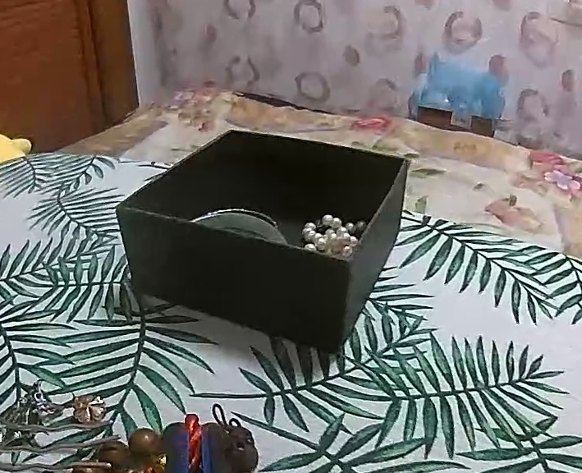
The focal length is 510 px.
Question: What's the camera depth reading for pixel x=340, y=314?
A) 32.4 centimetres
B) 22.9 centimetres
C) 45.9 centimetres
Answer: B)

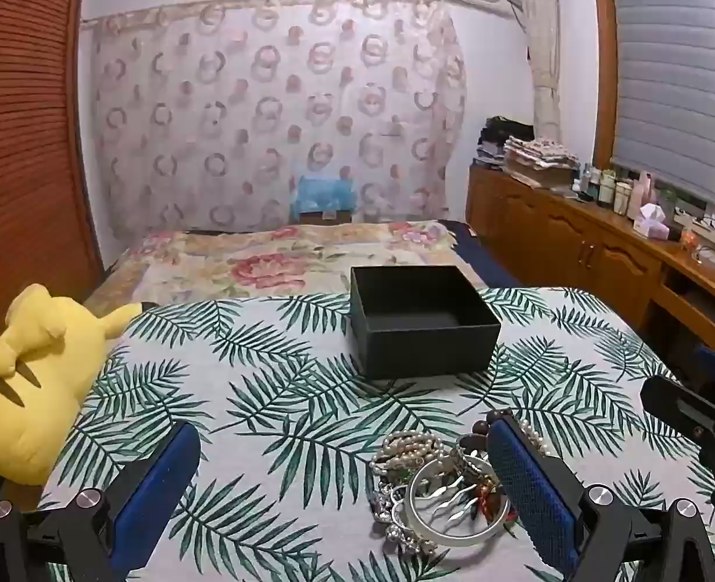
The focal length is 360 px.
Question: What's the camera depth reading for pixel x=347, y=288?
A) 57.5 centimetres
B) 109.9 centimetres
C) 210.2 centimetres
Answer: B)

